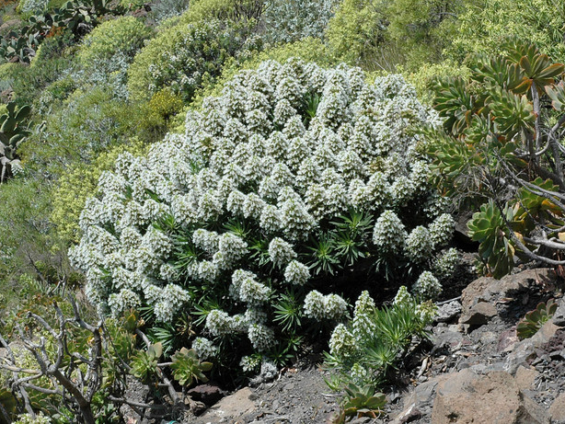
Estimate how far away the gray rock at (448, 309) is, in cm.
483.2
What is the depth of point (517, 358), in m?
3.65
